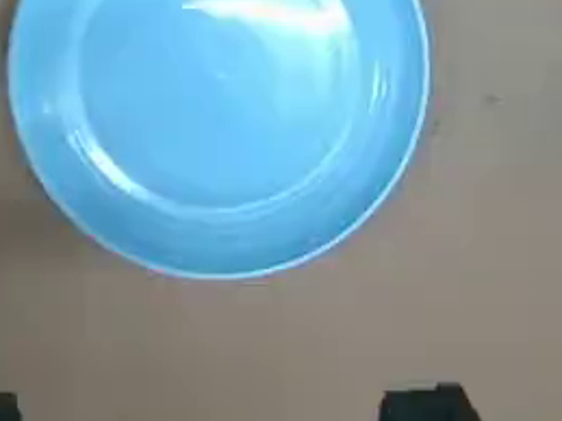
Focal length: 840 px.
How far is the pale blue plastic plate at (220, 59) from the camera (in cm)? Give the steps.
Actual size ≈ 19.6 cm
Opposite edges: (9, 68), (428, 68)
Size in the image = 428 - 9 = 419 px
Distance from the camera = focal length × actual size / size in the image = 840 × 19.6 / 419 = 39.3 cm
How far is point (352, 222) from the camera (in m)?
0.412
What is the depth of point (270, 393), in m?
0.445
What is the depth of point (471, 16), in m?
0.424
